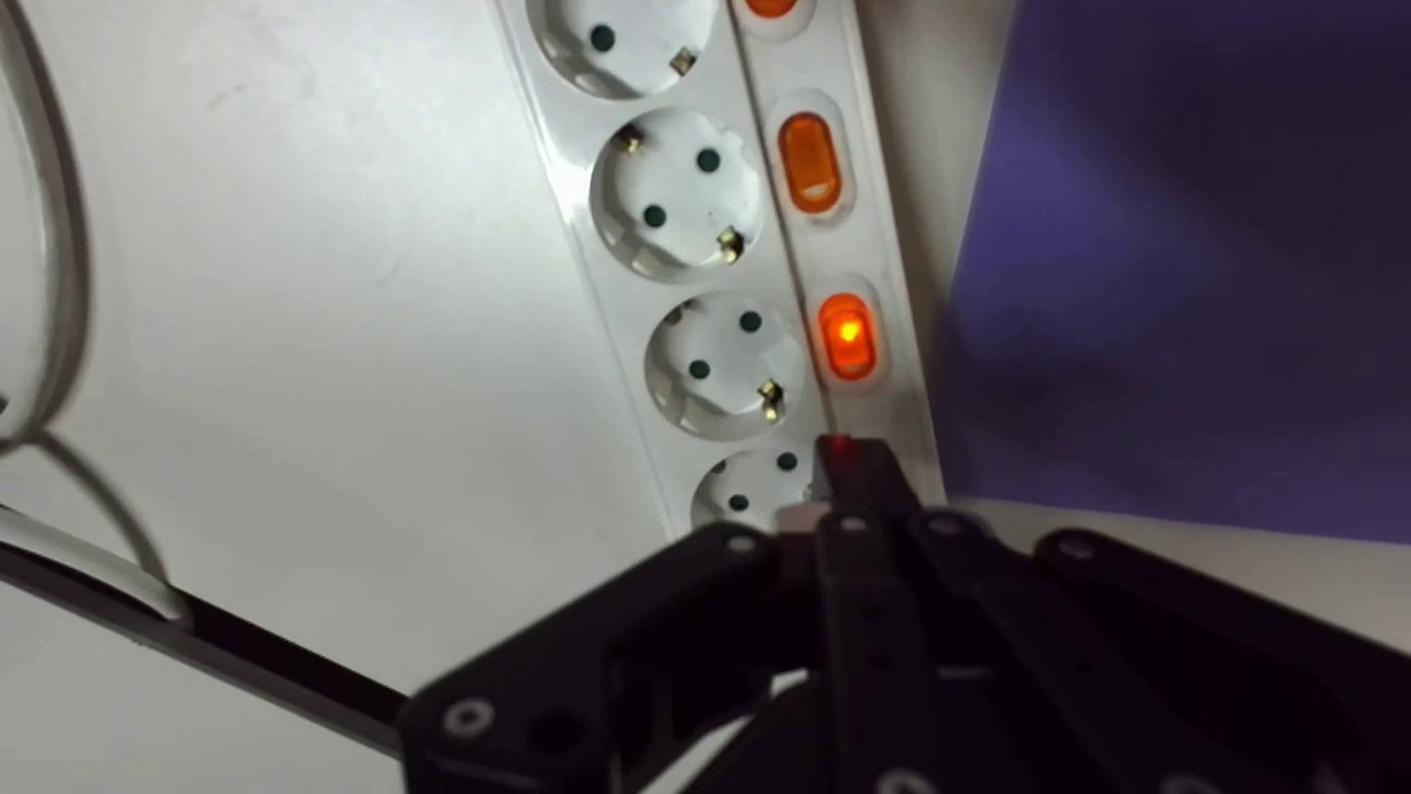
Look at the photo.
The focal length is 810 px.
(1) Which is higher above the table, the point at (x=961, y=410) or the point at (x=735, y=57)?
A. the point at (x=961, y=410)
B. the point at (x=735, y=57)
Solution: B. the point at (x=735, y=57)
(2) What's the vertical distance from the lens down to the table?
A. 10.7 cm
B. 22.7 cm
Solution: B. 22.7 cm
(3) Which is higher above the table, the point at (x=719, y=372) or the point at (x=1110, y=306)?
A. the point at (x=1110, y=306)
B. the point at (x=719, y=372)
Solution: B. the point at (x=719, y=372)
